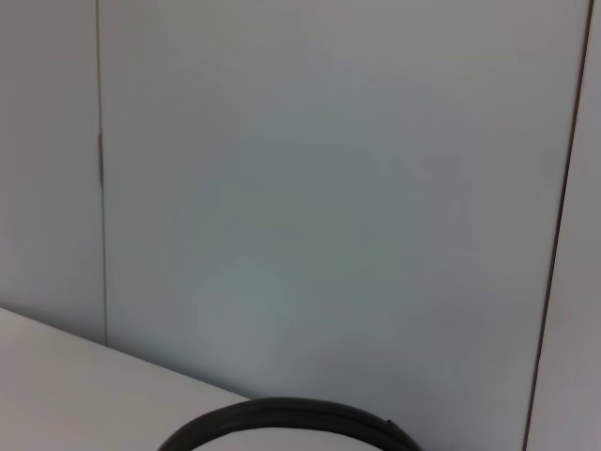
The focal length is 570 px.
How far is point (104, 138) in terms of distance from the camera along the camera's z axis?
527mm

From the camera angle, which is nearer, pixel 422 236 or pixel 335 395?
pixel 422 236

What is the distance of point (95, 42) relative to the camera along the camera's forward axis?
0.51 m

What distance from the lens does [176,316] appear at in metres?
0.53

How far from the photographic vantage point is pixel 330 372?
0.45 meters

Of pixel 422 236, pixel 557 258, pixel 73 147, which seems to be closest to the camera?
pixel 557 258

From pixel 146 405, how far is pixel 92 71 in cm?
29.7

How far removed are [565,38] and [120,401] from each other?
0.41 meters

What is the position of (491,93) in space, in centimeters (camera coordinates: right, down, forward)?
(11.6, -8.3, 35.8)

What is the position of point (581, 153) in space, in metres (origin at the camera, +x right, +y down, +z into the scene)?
(0.163, -0.043, 0.340)

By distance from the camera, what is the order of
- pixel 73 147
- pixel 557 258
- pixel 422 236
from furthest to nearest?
pixel 73 147 → pixel 422 236 → pixel 557 258

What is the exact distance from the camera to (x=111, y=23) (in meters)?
0.50

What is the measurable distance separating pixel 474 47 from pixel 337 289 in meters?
0.20

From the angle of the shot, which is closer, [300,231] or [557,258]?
[557,258]

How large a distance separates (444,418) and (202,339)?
222 millimetres

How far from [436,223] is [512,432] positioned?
0.15 m

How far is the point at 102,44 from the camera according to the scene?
508 millimetres

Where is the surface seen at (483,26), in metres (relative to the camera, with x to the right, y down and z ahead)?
(0.109, -0.123, 0.354)

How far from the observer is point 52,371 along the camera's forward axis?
50.2 centimetres

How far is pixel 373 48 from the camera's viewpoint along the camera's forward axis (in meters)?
0.39

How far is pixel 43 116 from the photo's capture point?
55.6 centimetres

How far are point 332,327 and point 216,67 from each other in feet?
0.74

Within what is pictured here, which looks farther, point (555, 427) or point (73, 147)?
point (73, 147)
